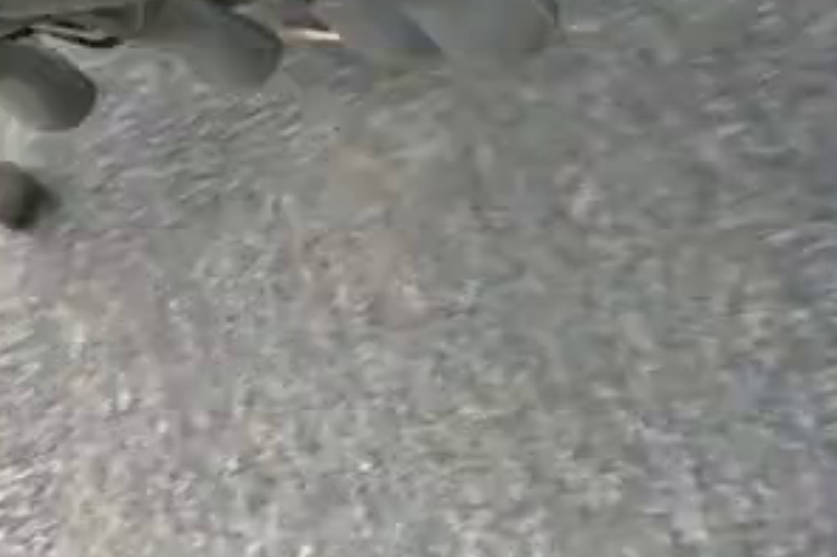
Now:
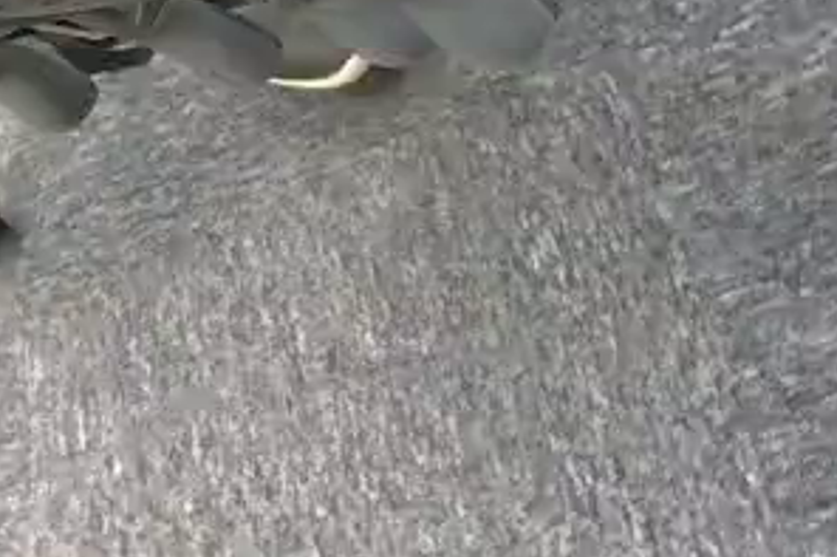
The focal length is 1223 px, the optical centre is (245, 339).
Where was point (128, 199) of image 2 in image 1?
[167, 160]
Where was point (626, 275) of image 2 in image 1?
[673, 219]
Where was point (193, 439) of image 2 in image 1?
[236, 397]
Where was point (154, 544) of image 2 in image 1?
[199, 502]
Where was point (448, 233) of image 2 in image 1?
[489, 183]
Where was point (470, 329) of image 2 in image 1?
[514, 278]
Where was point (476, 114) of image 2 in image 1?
[516, 63]
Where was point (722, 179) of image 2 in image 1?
[770, 119]
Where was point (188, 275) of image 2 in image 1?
[228, 234]
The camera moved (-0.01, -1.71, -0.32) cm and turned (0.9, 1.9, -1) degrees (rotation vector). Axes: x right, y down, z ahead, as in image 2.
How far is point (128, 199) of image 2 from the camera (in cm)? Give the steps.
Match in image 1: (167, 160)
Lens distortion: small
With the camera's turn undone = (167, 160) rotated by (-0.9, -1.9, 1) degrees = (129, 177)
Parallax in y = 177 - 199 = -22 px
Pixels from centre = 177 - 339 = -162 px
Depth = (focal length * move down - pixels from centre * move ahead) / parallax = (1223 * (-1.71) - (-162) * (-0.32)) / (-22) = (-2091.33 - 51.84) / (-22) = -2143.17 / (-22) = 97.4 cm
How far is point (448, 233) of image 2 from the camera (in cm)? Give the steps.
Match in image 1: (489, 183)
Lens distortion: small
With the camera's turn undone = (489, 183) rotated by (-0.9, -1.9, 1) degrees = (449, 207)
Parallax in y = 207 - 233 = -26 px
Pixels from centre = 207 - 339 = -132 px
Depth = (focal length * move down - pixels from centre * move ahead) / parallax = (1223 * (-1.71) - (-132) * (-0.32)) / (-26) = (-2091.33 - 42.24) / (-26) = -2133.57 / (-26) = 82.1 cm
